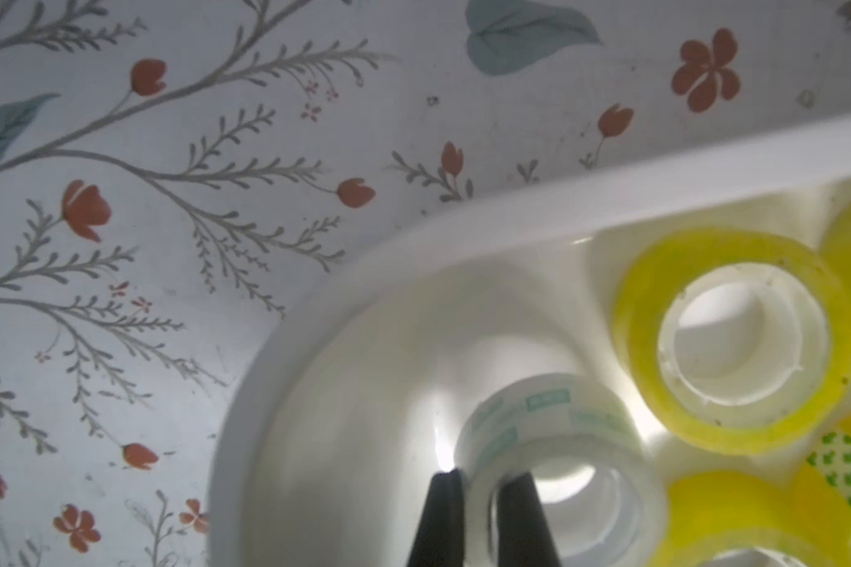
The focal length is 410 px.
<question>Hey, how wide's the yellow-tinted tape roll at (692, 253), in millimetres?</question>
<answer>It measures about 47 mm.</answer>
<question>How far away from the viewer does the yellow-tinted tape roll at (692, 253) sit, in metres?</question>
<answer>It's 0.092 m away.</answer>
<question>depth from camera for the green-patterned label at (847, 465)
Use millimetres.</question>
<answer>The depth is 102 mm.</answer>
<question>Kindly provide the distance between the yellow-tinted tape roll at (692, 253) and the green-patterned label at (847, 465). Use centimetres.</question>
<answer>I get 6.7 cm.</answer>
